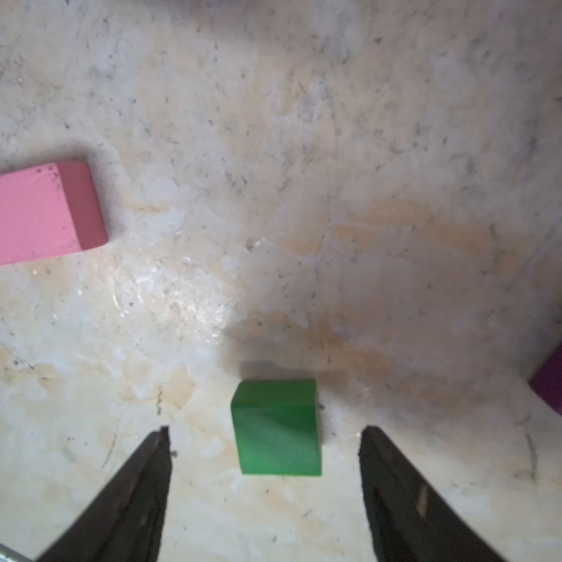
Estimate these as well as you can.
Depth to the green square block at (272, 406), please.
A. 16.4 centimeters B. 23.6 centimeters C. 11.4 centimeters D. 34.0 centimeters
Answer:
C. 11.4 centimeters
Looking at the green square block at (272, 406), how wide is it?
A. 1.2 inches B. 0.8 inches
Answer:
A. 1.2 inches
